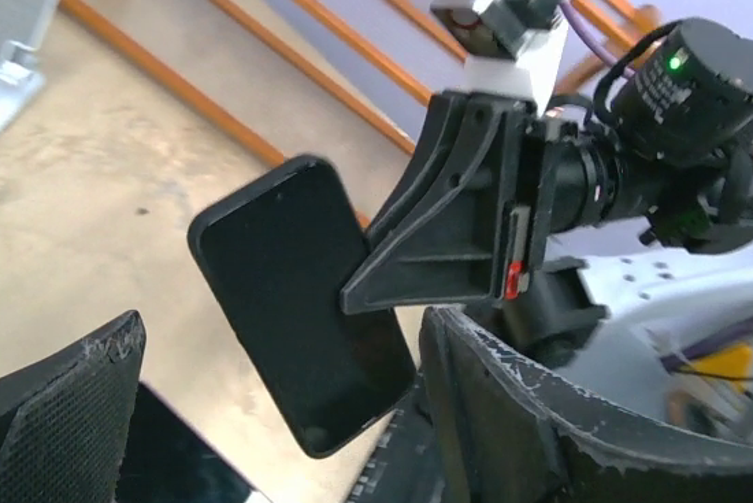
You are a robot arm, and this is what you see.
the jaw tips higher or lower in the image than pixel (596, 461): Higher.
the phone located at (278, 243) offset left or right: Left 13 millimetres.
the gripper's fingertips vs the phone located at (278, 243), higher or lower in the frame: Lower.
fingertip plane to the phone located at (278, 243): 91 millimetres.
